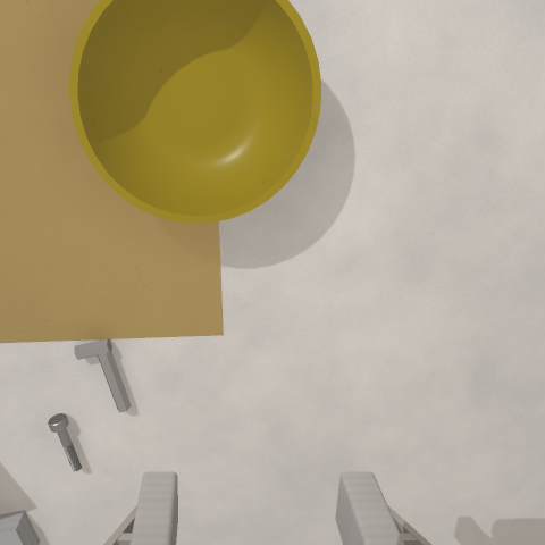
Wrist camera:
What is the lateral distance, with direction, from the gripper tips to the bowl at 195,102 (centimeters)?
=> left: 1.6 cm
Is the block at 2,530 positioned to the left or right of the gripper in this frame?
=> left
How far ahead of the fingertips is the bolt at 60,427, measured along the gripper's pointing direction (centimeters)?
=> 12.4 cm
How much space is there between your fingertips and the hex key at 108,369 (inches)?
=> 5.7 in
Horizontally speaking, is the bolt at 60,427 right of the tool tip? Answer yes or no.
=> no
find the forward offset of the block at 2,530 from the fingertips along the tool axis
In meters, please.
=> 0.123 m
